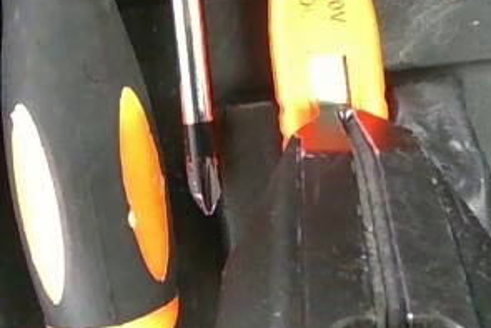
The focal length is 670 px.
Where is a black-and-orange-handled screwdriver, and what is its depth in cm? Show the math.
Position in the image: (80, 144)
Opposite edges: (2, 43), (121, 23)
Apparent span = √((121 − 2)² + (43 − 23)²) = 121 px
Real span ≈ 1.8 cm
Distance = focal length × real span ÷ apparent span = 670 × 1.8 ÷ 121 = 10.0 cm
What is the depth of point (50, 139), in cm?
9.7
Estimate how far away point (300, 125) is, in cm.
10.3
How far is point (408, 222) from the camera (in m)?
0.068
